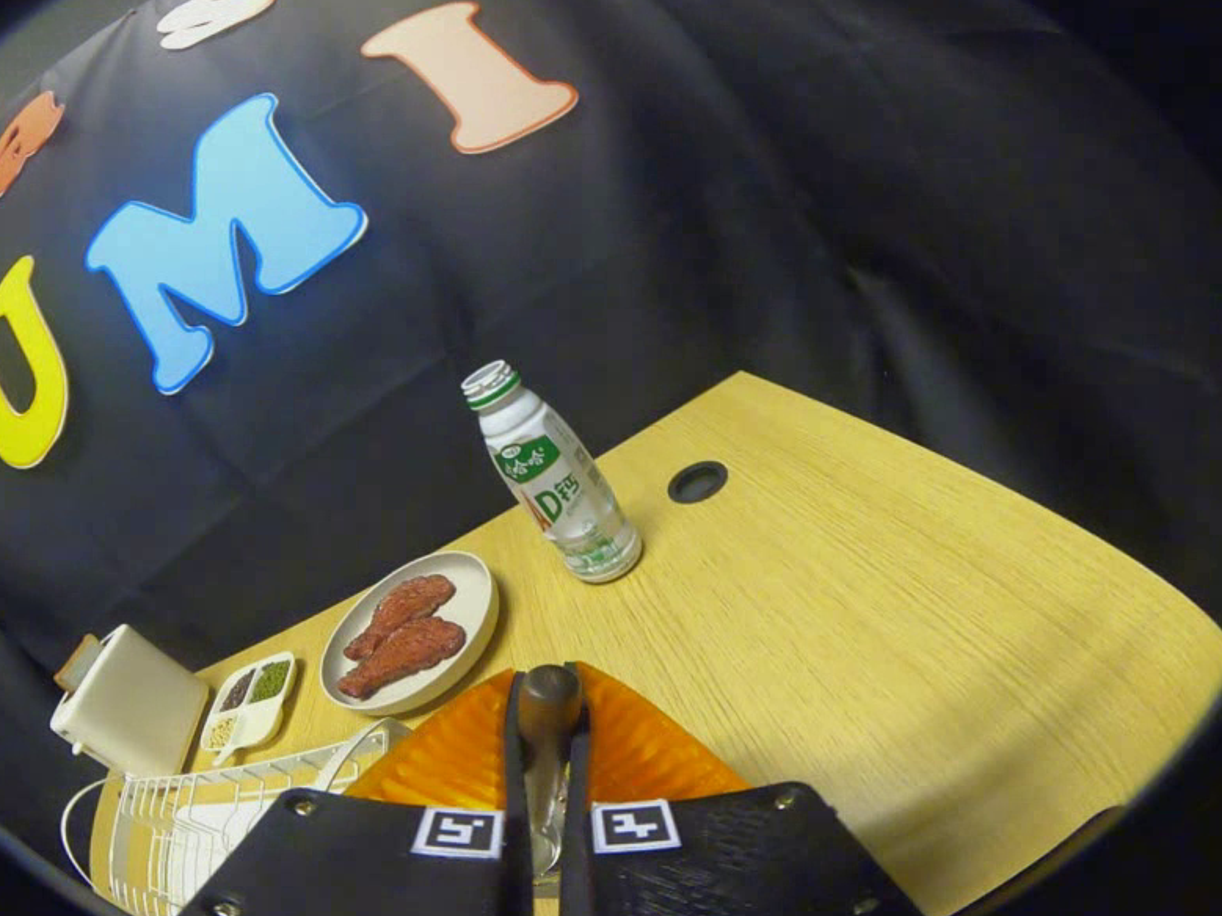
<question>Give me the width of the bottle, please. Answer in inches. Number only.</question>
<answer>2.4</answer>
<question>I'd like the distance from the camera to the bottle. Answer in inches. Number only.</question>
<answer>13.1</answer>
